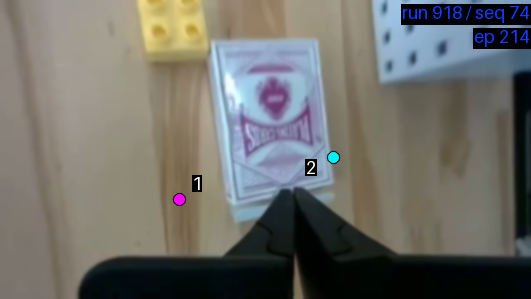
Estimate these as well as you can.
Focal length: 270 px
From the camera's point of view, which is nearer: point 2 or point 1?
point 1
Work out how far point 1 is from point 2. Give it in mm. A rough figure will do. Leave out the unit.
108
